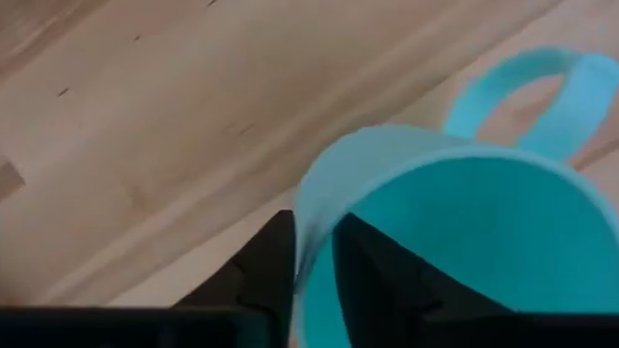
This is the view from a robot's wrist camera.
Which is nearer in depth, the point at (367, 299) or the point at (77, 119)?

point at (367, 299)

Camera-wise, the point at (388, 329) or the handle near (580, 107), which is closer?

point at (388, 329)

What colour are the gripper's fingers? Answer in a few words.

Black

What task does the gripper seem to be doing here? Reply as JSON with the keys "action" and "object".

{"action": "grasping by the rim", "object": "mug"}

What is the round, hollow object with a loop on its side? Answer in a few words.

A mug

